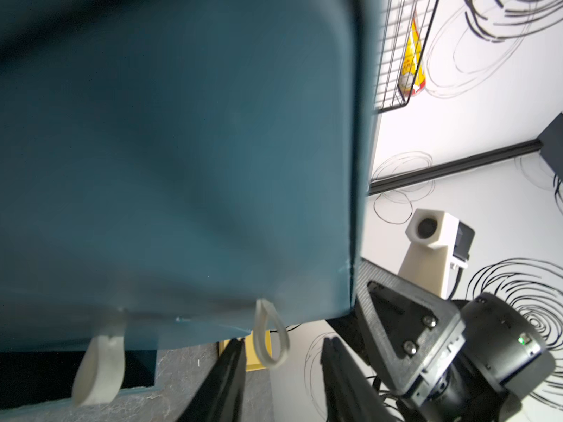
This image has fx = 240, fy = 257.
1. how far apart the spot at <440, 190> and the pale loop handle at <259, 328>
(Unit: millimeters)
866 mm
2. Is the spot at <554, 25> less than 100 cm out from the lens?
Yep
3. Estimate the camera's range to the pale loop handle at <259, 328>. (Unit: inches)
3.7 in
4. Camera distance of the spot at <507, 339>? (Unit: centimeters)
20.2 cm
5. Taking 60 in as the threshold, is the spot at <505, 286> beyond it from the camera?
Nope
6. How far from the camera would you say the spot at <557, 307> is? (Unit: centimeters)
58.8 cm
